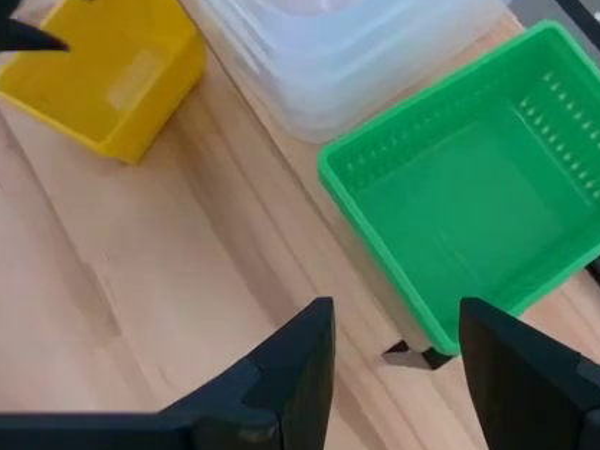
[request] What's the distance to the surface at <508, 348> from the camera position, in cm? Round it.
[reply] 7
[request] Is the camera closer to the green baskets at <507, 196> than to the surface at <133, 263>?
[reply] Yes
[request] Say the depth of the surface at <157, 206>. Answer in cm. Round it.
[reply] 46
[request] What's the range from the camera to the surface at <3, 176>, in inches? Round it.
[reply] 19
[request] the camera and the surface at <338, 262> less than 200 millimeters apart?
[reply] No
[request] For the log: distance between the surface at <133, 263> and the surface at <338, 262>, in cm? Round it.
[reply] 19
